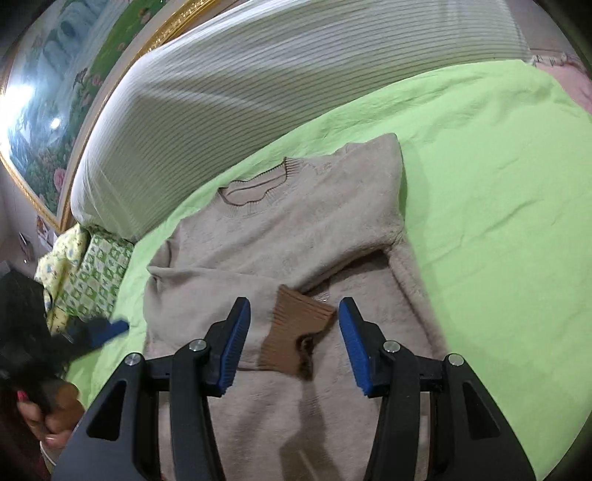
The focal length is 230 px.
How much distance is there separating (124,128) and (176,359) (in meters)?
0.492

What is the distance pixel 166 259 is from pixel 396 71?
1.779 feet

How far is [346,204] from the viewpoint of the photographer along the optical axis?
22.5cm

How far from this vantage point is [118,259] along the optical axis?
1.835 ft

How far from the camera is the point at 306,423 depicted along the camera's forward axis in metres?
0.133

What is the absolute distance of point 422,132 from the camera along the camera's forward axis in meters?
0.217

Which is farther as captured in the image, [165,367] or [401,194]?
[401,194]

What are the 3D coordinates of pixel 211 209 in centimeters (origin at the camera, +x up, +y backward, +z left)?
(6.0, -39.0, 15.0)

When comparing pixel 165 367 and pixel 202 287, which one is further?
pixel 202 287

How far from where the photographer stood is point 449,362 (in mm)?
62

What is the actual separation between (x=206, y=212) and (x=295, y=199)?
0.199m

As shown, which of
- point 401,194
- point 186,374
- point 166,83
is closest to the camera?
point 186,374

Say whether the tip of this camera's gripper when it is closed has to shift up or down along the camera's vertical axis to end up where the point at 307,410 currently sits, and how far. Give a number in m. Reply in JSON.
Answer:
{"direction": "down", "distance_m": 0.090}

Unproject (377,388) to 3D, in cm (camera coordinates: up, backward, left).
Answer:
(-4.9, -6.3, -2.8)

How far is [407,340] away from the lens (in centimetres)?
12.5

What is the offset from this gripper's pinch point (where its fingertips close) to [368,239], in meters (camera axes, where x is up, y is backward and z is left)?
(0.040, -0.048, -0.058)

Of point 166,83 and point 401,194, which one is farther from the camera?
point 166,83

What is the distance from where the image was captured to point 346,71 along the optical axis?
0.900ft

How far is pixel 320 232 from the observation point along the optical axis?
22.7 centimetres

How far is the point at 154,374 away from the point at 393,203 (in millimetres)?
198

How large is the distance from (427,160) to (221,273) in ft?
0.904

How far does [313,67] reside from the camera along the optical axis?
27.4 centimetres

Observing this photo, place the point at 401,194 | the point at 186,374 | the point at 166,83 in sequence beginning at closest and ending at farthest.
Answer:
the point at 186,374 → the point at 401,194 → the point at 166,83

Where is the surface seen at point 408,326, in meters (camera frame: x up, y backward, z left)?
(-0.055, -0.131, -0.075)

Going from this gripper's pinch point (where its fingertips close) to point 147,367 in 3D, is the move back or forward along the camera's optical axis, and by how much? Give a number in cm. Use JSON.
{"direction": "back", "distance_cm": 6.4}

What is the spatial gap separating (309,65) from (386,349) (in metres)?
0.369

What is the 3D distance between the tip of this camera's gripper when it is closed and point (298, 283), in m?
0.074
